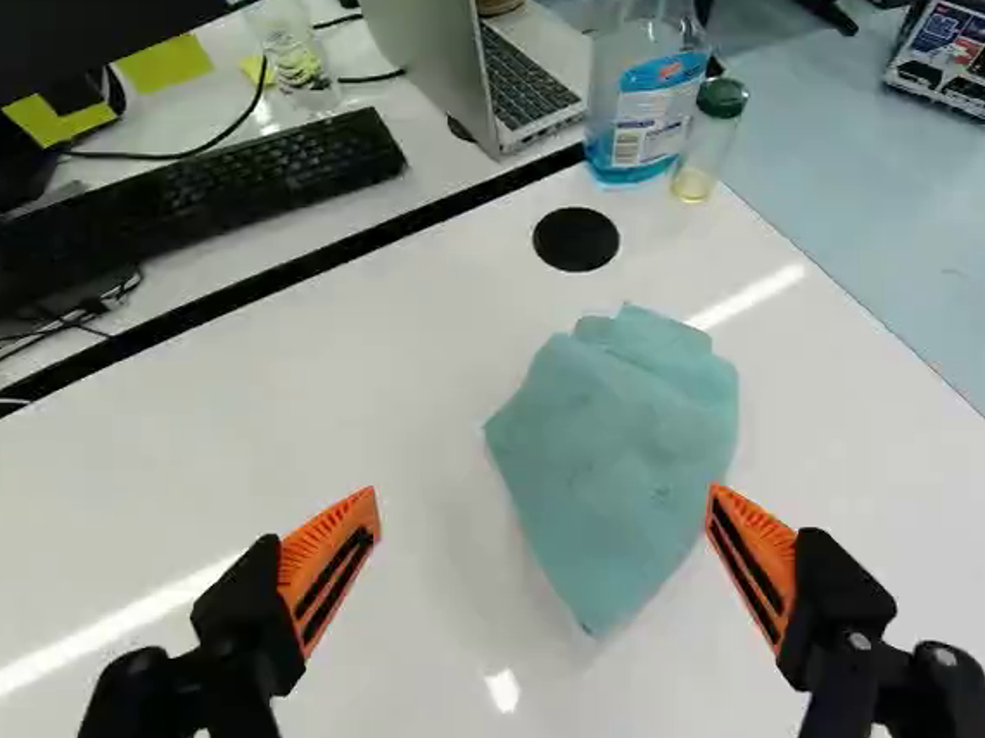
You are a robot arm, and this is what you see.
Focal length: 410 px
Side to side, the width of the green towel at column 616, row 443 is about 20.9 cm.
The depth of the laptop at column 476, row 63 is 37.7 cm.
The black round cap at column 576, row 237 lies at a distance from the spray bottle at column 647, row 95 of about 13.7 cm.
The vector from the keyboard at column 189, row 201 to the green towel at column 616, row 443 has a length of 48.2 cm.
